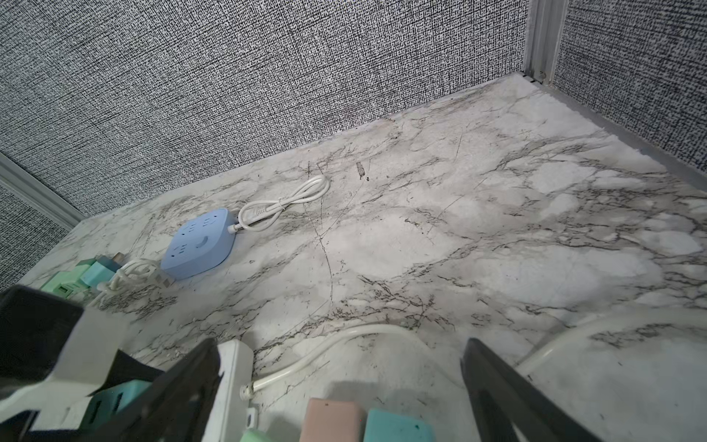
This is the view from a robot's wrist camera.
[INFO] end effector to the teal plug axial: 2 centimetres
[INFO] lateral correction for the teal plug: right
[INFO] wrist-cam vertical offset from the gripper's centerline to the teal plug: down: 9 centimetres
